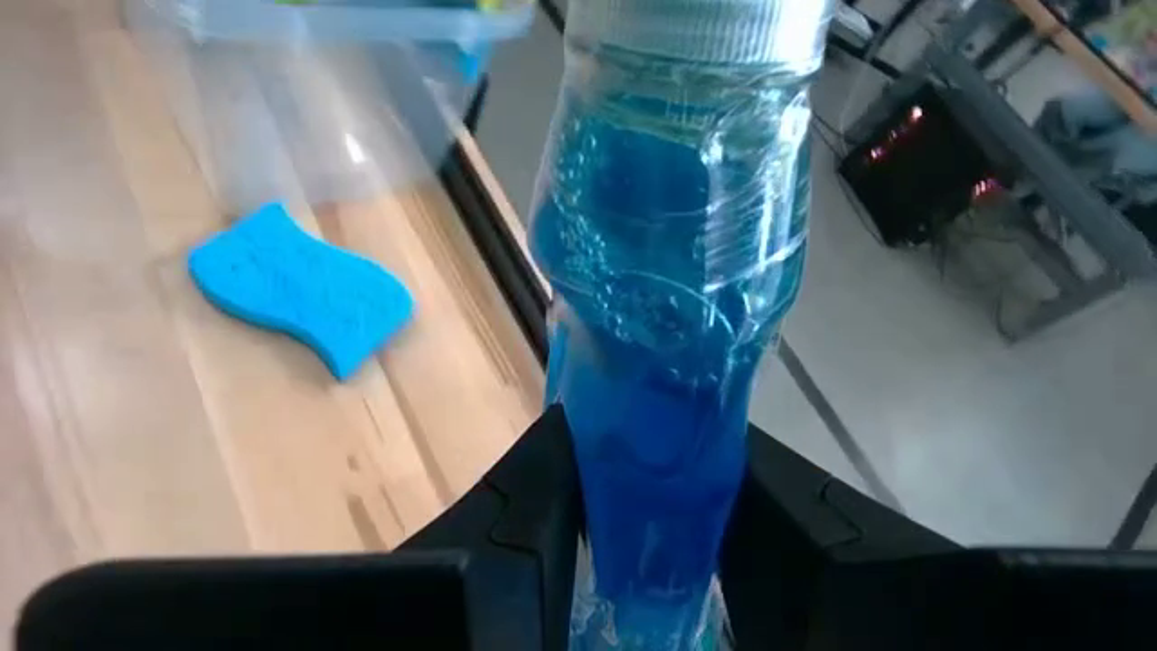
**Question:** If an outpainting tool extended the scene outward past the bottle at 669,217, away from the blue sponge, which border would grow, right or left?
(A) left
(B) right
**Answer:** (B)

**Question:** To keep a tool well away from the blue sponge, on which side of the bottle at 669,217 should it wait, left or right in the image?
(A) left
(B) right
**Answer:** (B)

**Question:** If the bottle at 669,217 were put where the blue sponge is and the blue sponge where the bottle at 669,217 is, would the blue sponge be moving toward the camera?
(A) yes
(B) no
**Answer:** (A)

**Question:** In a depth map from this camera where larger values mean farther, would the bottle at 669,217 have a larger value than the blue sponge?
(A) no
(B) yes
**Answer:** (A)

